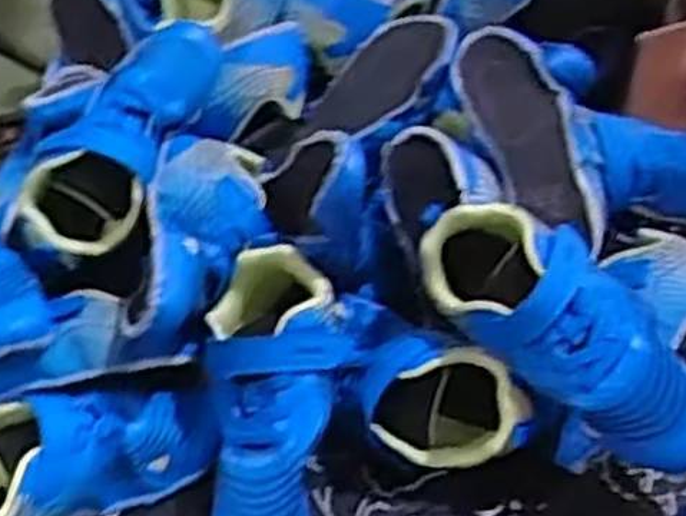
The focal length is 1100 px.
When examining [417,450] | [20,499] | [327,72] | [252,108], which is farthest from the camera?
[327,72]

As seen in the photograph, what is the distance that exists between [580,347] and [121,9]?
1.651 feet

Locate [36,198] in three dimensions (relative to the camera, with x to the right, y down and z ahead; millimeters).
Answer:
(-214, -42, 755)

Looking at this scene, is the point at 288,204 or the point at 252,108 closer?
the point at 288,204

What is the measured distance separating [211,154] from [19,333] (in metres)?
0.210

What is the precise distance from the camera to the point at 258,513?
662mm

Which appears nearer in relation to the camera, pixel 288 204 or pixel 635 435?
pixel 635 435

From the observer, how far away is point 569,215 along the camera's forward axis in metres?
0.838

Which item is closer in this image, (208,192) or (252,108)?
(208,192)

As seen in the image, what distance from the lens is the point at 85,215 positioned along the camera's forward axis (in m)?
0.762

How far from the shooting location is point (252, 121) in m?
0.865

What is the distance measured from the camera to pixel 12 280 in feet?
2.259

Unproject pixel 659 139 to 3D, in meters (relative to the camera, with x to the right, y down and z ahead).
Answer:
(0.260, -0.097, 0.929)

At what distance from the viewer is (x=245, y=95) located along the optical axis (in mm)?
847

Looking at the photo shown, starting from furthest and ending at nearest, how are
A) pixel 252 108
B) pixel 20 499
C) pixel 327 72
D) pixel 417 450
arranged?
pixel 327 72 > pixel 252 108 > pixel 417 450 > pixel 20 499

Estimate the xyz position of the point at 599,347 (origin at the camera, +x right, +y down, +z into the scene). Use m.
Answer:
(0.156, 0.055, 0.678)

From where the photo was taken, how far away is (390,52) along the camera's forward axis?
3.004 feet

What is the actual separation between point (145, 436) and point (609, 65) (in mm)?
540

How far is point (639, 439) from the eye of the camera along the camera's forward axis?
68.0 cm

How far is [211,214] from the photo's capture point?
756mm

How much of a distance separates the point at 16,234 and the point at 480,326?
33.5 cm

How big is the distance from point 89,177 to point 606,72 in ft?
1.569

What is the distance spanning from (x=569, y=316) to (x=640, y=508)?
15.3cm
